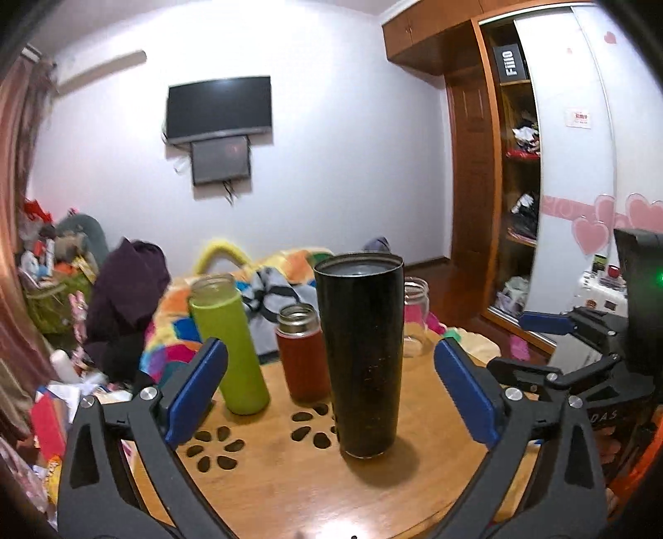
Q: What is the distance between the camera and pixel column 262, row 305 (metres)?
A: 0.630 m
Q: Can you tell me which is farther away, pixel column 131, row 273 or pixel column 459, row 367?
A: pixel column 131, row 273
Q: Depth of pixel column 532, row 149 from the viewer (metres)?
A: 1.015 m
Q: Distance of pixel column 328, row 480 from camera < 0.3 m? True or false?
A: true
